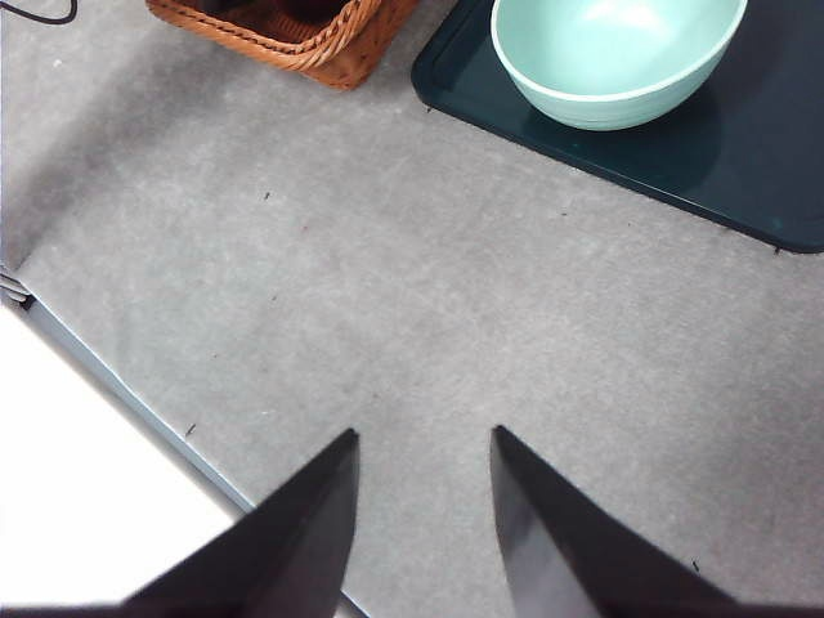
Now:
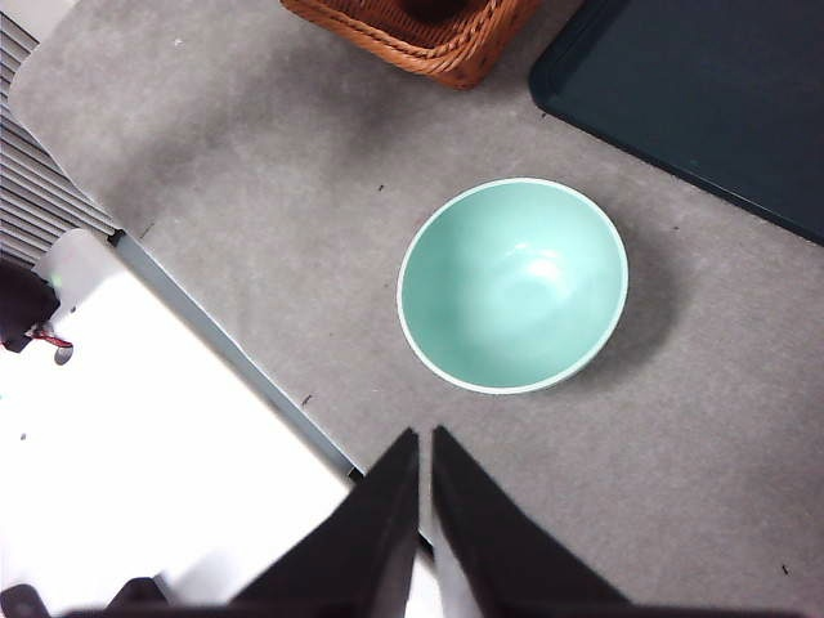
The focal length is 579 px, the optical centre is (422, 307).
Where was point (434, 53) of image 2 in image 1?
[302, 48]
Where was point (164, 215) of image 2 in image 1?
[41, 243]
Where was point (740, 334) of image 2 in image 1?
[634, 317]
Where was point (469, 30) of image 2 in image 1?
[336, 22]
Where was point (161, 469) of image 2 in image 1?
[36, 521]
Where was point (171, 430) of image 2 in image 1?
[46, 477]
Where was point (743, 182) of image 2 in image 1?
[627, 161]
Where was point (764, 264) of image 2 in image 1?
[652, 243]
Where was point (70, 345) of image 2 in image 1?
out of view
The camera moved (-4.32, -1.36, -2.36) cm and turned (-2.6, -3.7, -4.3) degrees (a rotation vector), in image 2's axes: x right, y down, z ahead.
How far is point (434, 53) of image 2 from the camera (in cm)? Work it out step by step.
In image 1: (302, 48)
Lens distortion: small
With the camera's turn undone = (302, 48) rotated by (2.6, 3.7, 4.3) degrees = (359, 12)
Disparity in x = 359 − 434 = -75 px
Pixels from centre = 359 − 422 = -63 px
Depth = (focal length × move right − pixels from centre × move ahead) ÷ disparity = (579 × (-4.32) − (-63) × (-2.36)) ÷ (-75) = (-2501.28 − 148.68) ÷ (-75) = -2649.96 ÷ (-75) = 35.3 cm
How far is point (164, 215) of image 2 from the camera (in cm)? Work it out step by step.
In image 1: (41, 243)
Lens distortion: small
With the camera's turn undone = (41, 243) rotated by (2.6, 3.7, 4.3) degrees = (97, 193)
Disparity in x = 97 − 164 = -67 px
Pixels from centre = 97 − 422 = -325 px
Depth = (focal length × move right − pixels from centre × move ahead) ÷ disparity = (579 × (-4.32) − (-325) × (-2.36)) ÷ (-67) = (-2501.28 − 767) ÷ (-67) = -3268.28 ÷ (-67) = 48.8 cm
